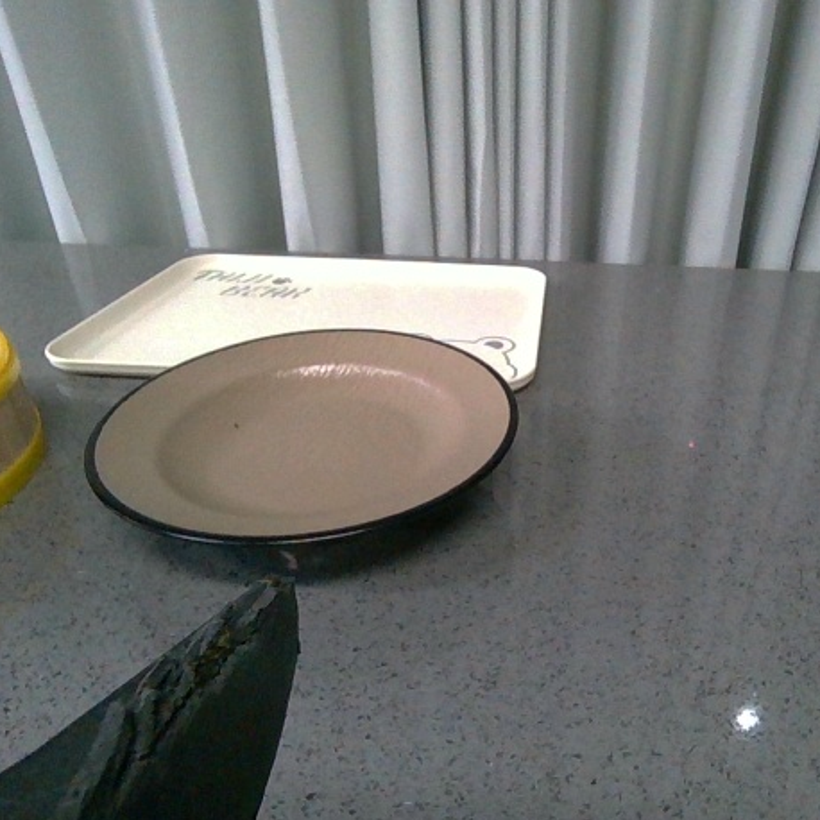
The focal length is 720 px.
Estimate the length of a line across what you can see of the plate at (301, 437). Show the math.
Real size ~ 21.8 cm
Edge pixels: (87, 454), (517, 419)
Size in pixels = sqrt((517 - 87)**2 + (454 - 419)**2) = 431 px
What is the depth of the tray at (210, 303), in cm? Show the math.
Real size ~ 37.7 cm
Edge pixels: (97, 312), (539, 327)
Size in pixels = sqrt((539 - 97)**2 + (327 - 312)**2) = 442 px
Distance from the camera = focal length * real size / size in pixels = 720 * 37.7 / 442 = 61.4 cm
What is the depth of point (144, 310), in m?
0.639
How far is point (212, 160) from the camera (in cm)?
75.2
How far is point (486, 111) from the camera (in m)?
0.710
